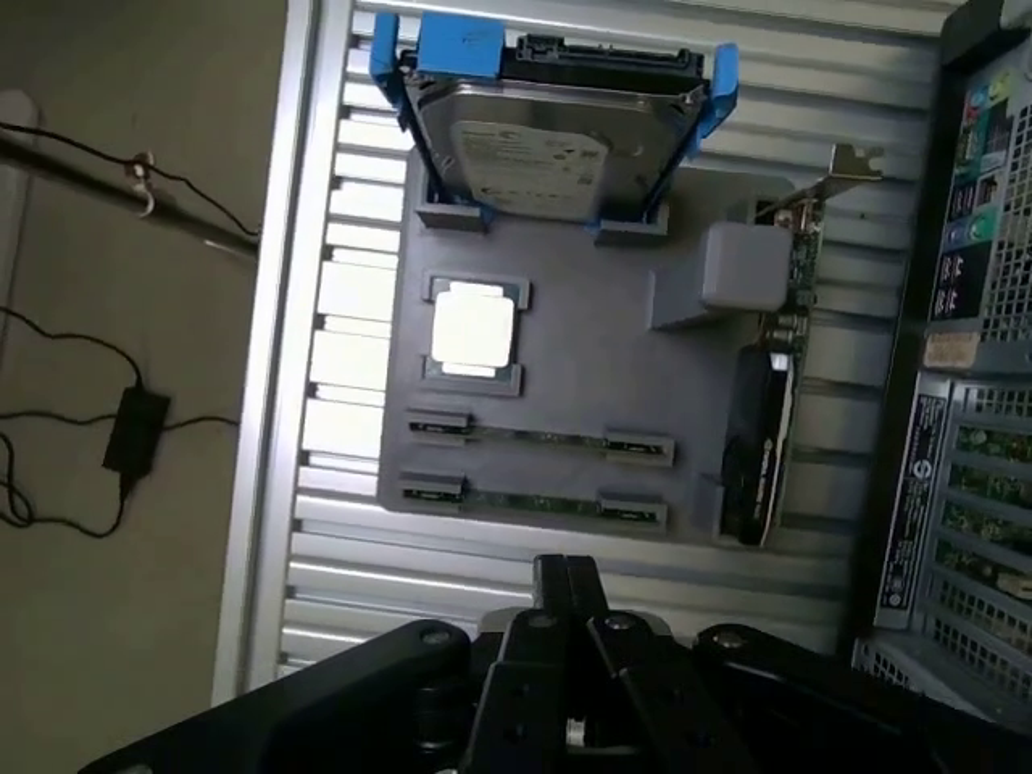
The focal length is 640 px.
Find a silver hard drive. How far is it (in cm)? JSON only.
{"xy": [532, 145], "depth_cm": 24.6}
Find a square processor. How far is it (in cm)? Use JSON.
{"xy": [476, 331], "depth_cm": 34.1}
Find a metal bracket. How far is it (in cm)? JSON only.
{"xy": [848, 163], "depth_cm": 23.1}
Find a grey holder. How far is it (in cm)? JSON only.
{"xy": [565, 379], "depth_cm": 35.4}
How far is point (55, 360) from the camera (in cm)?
122.2
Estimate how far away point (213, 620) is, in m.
1.238
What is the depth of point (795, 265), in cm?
28.8
